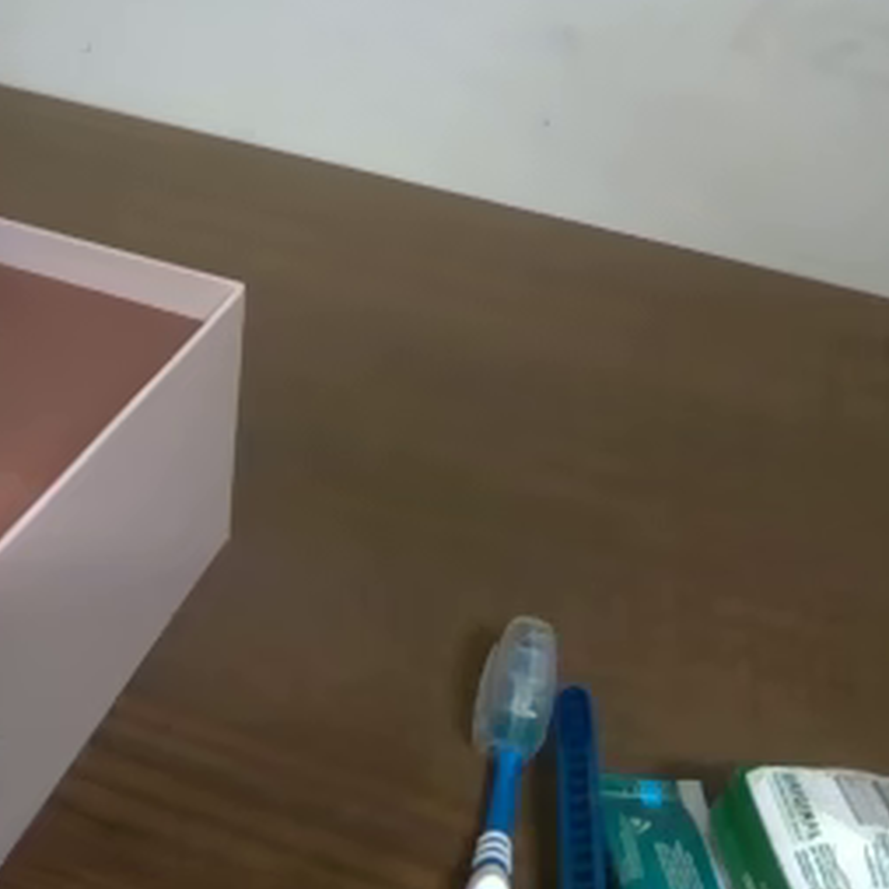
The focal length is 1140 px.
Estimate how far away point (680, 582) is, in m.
0.388
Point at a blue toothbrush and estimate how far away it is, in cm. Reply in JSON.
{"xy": [519, 670], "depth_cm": 30.9}
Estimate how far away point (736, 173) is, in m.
0.607
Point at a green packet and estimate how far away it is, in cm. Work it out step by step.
Position in the image: (652, 810)
Edge pixels: (612, 874), (708, 851)
Apparent size = sqrt((708 - 612)^2 + (874 - 851)^2) = 99 px
Actual size ≈ 2.4 cm
Distance from the camera = focal length * actual size / apparent size = 1140 * 2.4 / 99 = 27.6 cm
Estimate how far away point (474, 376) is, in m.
0.478
